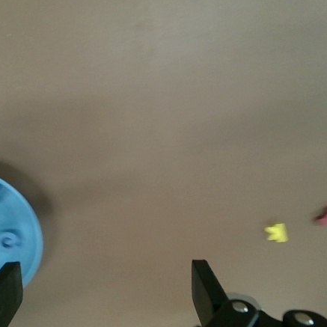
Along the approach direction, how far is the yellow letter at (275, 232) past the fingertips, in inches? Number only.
10.0
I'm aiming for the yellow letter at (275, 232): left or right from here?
right
